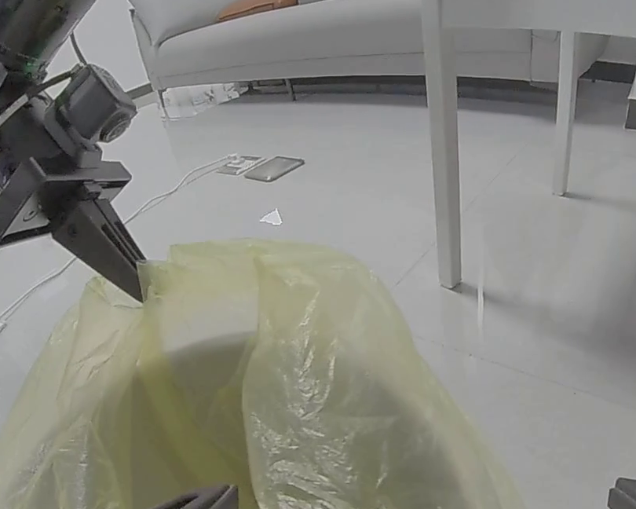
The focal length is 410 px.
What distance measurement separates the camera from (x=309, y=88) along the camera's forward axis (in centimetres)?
197.8

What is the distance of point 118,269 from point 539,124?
3.986ft

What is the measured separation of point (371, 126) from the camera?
4.336 ft

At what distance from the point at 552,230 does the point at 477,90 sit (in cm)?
112.6

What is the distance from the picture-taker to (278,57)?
5.622ft

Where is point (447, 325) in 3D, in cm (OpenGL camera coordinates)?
(16.7, -9.2, -50.5)

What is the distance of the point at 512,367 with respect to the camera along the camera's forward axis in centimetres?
42.0

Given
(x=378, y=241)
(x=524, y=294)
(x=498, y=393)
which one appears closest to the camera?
(x=498, y=393)

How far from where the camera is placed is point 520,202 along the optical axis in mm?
723

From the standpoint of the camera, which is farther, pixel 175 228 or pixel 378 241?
pixel 175 228

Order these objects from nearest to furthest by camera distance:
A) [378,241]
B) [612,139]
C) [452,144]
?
1. [452,144]
2. [378,241]
3. [612,139]

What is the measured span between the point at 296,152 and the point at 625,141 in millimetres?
949

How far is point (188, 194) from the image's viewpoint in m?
1.138

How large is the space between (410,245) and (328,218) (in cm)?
20.7

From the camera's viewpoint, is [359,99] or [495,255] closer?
[495,255]

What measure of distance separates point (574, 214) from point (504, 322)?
12.77 inches

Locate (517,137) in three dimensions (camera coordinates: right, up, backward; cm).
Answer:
(54.2, 33.9, -102.1)

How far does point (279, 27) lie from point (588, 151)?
134.3 cm

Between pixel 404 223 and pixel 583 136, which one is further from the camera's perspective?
pixel 583 136

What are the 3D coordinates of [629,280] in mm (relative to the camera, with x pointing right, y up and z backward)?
(448, -32, -476)

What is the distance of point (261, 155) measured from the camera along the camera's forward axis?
1.264m

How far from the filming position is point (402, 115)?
137.5 cm

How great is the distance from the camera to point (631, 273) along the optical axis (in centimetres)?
48.6
